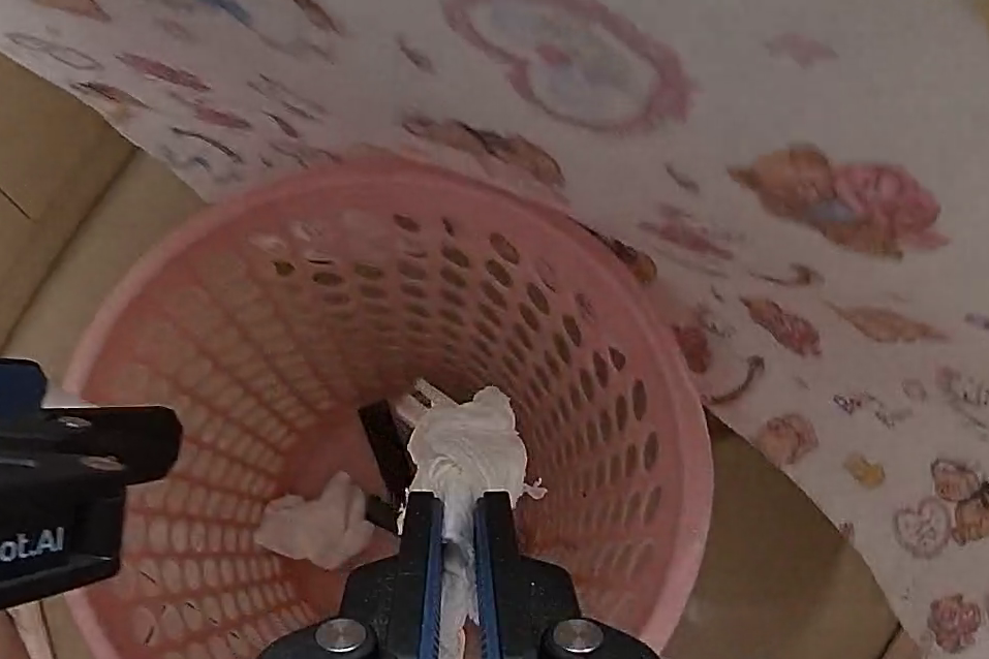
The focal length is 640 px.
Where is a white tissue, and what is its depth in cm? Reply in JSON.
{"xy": [330, 529], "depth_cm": 39.1}
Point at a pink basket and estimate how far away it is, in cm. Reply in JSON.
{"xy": [301, 301], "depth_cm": 30.2}
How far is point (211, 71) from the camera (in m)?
0.138
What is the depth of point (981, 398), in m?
0.125
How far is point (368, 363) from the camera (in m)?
0.377
